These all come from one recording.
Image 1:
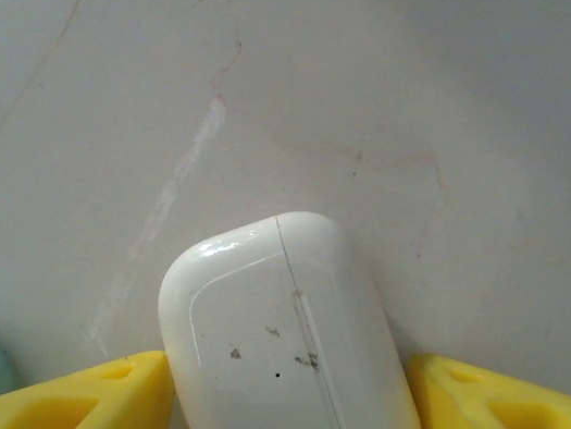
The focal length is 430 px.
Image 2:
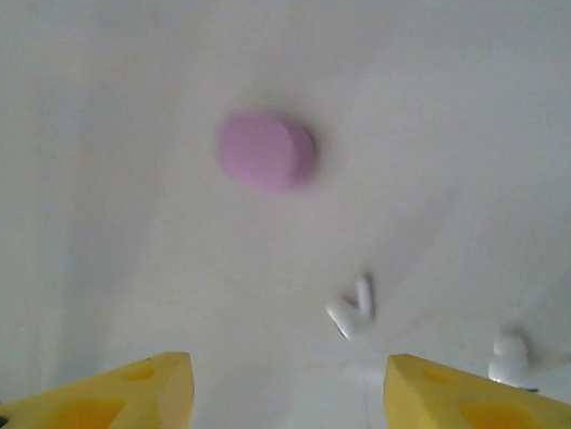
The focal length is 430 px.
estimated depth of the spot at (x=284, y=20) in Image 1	11.6 centimeters.
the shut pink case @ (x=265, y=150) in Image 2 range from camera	22.8 centimeters.
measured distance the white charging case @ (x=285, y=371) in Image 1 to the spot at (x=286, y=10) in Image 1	9.3 centimeters.
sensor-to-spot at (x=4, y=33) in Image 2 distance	48.3 centimeters.
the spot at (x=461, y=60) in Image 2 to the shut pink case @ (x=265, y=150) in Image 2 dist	10.3 centimeters.
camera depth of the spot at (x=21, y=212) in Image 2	50.0 centimeters.
